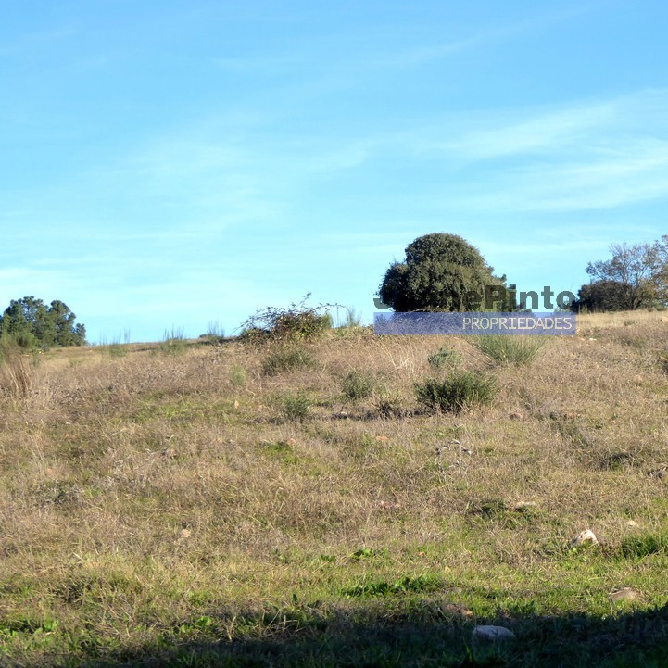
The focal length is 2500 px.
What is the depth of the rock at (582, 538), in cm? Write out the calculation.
Edges: (569, 544), (598, 540)
True size ≈ 16.8 cm
Apparent size = √((598 - 569)² + (544 - 540)²) = 29 px
Distance = focal length × true size / apparent size = 2500 × 16.8 / 29 = 1448.3 cm
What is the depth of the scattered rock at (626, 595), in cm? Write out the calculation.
Edges: (609, 594), (641, 594)
True size ≈ 16.8 cm
Apparent size = 641 - 609 = 32 px
Distance = focal length × true size / apparent size = 2500 × 16.8 / 32 = 1312.5 cm
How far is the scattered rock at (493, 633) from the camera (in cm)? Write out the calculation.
Edges: (472, 633), (514, 633)
True size ≈ 20.1 cm
Apparent size = 514 - 472 = 42 px
Distance = focal length × true size / apparent size = 2500 × 20.1 / 42 = 1196.4 cm
